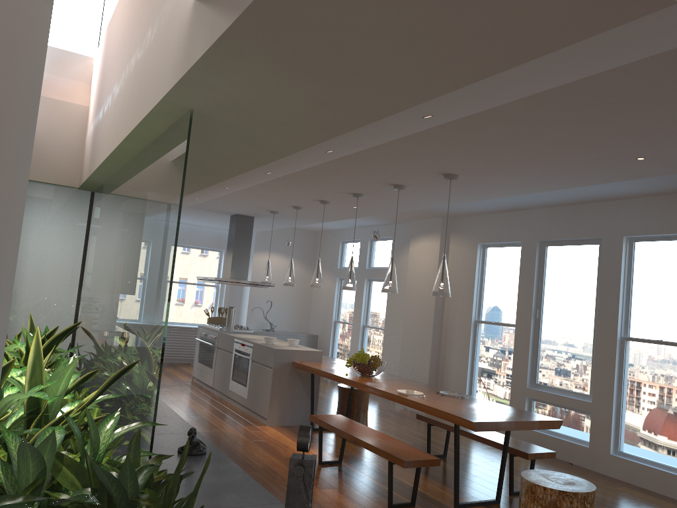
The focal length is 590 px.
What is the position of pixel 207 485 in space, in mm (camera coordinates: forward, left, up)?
(3152, 706, -1242)

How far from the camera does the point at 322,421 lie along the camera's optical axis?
5013 mm

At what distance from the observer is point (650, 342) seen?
5.51 m

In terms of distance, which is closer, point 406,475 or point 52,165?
point 406,475

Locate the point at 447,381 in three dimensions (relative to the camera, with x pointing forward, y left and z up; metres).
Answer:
(7.81, -1.45, -1.69)

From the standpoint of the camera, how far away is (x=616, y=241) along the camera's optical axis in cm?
589

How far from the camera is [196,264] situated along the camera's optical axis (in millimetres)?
11054

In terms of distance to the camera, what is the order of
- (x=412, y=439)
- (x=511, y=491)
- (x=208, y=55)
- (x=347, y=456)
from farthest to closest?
1. (x=412, y=439)
2. (x=347, y=456)
3. (x=511, y=491)
4. (x=208, y=55)

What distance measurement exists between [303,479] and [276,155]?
2012mm

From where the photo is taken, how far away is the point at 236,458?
4996mm

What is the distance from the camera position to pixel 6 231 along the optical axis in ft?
5.86

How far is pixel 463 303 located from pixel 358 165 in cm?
360

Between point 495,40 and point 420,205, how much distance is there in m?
4.53

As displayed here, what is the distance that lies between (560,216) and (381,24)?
5.31 m

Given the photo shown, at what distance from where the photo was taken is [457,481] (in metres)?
4.29

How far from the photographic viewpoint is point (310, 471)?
87.6 inches

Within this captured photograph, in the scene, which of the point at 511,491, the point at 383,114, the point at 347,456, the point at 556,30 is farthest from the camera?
the point at 347,456

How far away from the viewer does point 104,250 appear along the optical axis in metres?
4.73

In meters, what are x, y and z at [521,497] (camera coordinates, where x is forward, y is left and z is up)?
(3.82, -1.19, -1.58)

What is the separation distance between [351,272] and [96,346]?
2518 mm

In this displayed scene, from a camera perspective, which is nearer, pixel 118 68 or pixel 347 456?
pixel 118 68

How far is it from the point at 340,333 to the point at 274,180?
17.3 ft
